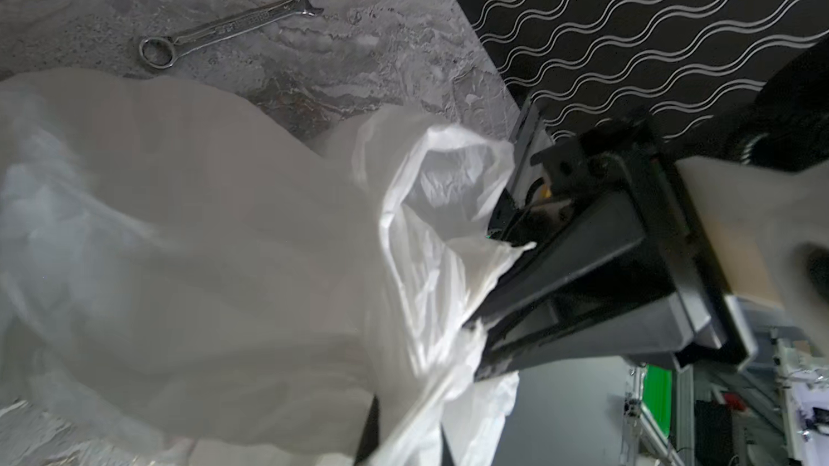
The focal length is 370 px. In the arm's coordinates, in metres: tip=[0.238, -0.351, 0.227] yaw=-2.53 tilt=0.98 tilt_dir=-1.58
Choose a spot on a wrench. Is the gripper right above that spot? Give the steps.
Wrench: pixel (170, 46)
Going straight down, the gripper lands at: (193, 350)
Offset right in the picture ≈ -0.043 m
Offset up in the picture ≈ 0.195 m
Picture right, in the arm's axes = (cos(yaw), sin(yaw)) = (cos(-2.53), sin(-2.53)) = (-0.819, -0.574)
Picture up, in the arm's axes = (-sin(yaw), cos(yaw)) = (0.574, -0.819)
Move = offset right × picture right + offset up × picture up = -0.043 × (-0.819, -0.574) + 0.195 × (0.574, -0.819) = (0.147, -0.135) m
Target = tip + move = (0.238, -0.351) + (0.147, -0.135) = (0.385, -0.486) m
Distance to move = √(0.147² + (-0.135)²) = 0.200 m
Lined up (within 0.02 m)? 0.200 ≥ 0.02, so no
